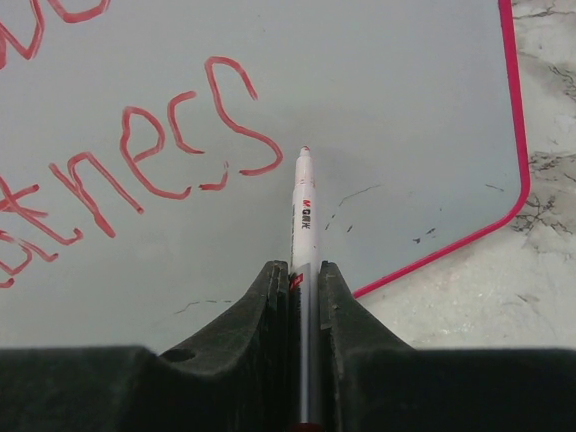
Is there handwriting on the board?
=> Yes, there are red handwritten letters on the board.
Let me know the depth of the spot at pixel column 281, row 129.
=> Roughly 8.1 in.
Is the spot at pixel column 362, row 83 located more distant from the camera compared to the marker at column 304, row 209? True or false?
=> True.
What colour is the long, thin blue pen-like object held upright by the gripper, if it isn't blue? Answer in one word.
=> White
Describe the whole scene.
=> A dark gripper holds a slim, pen-like object over a pale board with a coloured border and a rounded corner. Large handwritten strokes run across the left side of the board, and a few dark marks are scattered elsewhere on it. The board rests on a light surface with grey, marble-like veining.
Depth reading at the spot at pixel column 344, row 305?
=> 4.0 in, roughly.
